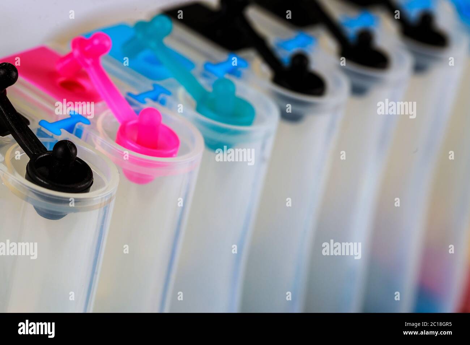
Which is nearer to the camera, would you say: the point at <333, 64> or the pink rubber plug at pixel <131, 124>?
the pink rubber plug at pixel <131, 124>

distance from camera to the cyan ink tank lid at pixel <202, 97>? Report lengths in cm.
roughly 26.1 cm

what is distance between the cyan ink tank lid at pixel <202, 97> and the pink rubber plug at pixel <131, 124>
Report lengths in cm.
roughly 2.7 cm

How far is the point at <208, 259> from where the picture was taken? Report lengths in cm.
roughly 26.9 cm

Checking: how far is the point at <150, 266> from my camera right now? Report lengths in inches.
roughly 9.9 in

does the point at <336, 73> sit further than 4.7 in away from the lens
yes

